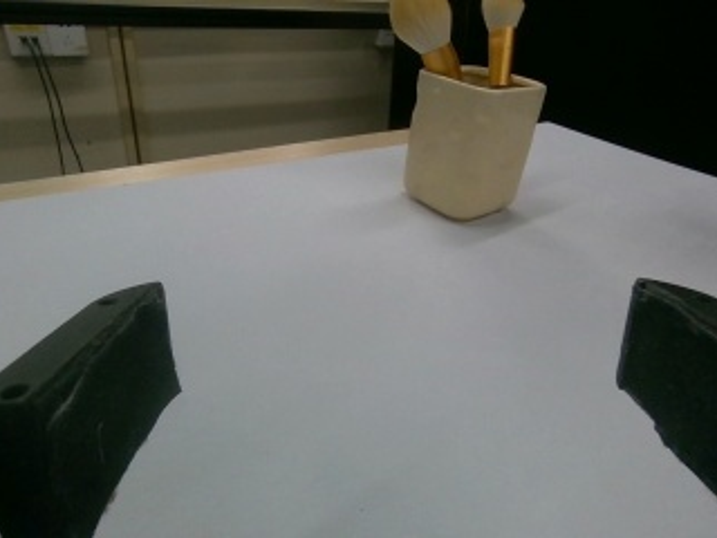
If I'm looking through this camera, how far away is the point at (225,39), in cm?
144.8 cm
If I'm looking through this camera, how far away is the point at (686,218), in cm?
46.6 cm
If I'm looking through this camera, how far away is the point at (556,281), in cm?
34.6 cm
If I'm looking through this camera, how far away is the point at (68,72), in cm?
123.5 cm
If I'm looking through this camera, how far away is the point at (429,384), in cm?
24.8 cm
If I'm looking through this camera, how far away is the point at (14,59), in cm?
115.1 cm
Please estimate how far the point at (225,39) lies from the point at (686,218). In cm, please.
137.3 cm
